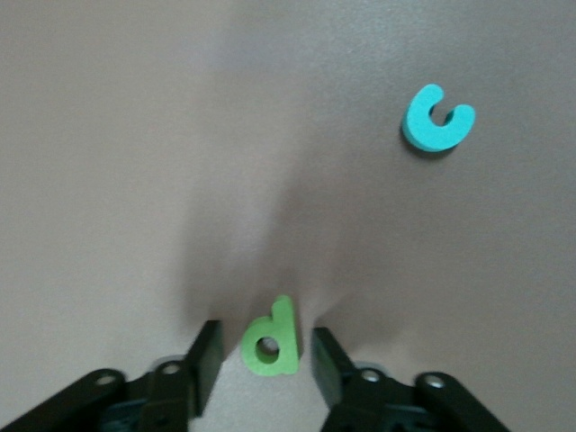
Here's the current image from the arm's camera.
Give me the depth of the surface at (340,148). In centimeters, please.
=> 14.5 cm
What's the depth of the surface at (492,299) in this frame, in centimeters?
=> 14.5 cm
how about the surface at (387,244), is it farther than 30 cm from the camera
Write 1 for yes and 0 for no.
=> 0
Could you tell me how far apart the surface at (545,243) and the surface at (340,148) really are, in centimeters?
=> 9.2 cm
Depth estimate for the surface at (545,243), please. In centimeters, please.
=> 14.1 cm
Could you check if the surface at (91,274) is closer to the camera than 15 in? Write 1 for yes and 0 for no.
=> 1
